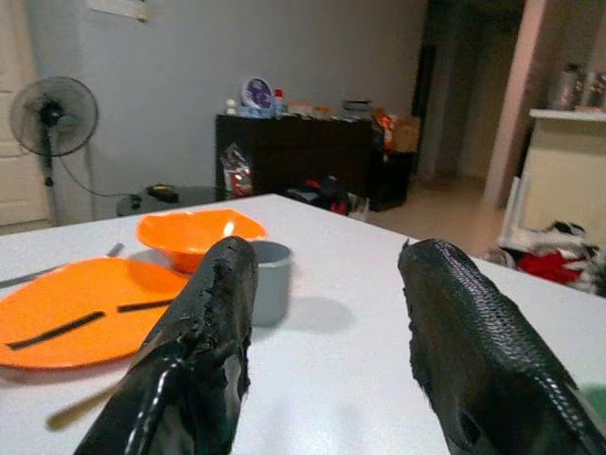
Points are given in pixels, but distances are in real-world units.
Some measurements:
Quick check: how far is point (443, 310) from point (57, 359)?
409 millimetres

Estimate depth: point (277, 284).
454 millimetres

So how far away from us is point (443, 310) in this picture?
75 millimetres

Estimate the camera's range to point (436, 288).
78 millimetres

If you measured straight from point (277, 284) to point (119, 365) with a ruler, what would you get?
183 millimetres

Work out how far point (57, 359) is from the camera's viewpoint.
366 millimetres

